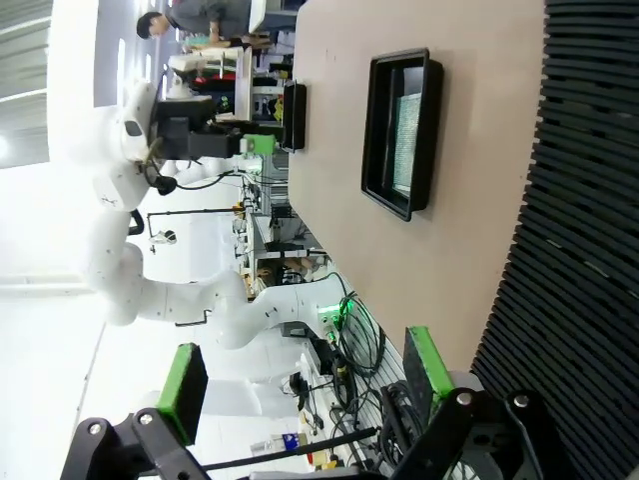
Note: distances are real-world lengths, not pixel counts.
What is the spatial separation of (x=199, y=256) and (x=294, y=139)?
208.9 cm

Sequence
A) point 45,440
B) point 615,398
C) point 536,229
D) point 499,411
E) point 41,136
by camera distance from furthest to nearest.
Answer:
1. point 41,136
2. point 45,440
3. point 536,229
4. point 615,398
5. point 499,411

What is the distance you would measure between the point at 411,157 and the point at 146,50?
6.673m

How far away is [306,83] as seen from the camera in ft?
2.788

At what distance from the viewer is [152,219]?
2792 millimetres

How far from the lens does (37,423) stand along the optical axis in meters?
2.131

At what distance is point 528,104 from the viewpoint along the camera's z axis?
0.243 metres

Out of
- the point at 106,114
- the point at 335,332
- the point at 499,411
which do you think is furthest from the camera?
the point at 335,332

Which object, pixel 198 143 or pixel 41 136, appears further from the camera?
pixel 41 136

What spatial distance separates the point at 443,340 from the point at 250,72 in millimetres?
2321

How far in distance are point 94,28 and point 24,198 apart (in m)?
2.224

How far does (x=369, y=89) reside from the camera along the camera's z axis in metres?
0.452

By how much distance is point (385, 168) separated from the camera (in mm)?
484

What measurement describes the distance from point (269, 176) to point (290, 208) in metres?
0.436

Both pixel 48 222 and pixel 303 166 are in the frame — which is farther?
pixel 48 222

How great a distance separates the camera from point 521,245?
0.803 feet

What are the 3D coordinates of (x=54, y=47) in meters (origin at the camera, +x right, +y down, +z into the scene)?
(-3.033, -2.286, 2.815)

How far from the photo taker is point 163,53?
624.2 centimetres

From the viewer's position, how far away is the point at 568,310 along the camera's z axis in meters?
0.203

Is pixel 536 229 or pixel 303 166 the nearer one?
pixel 536 229

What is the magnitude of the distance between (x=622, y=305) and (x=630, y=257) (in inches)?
1.16

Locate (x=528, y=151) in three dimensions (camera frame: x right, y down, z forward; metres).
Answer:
(0.168, -0.079, 0.251)

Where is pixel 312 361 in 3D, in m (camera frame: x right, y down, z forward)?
(-0.034, 0.411, 1.278)
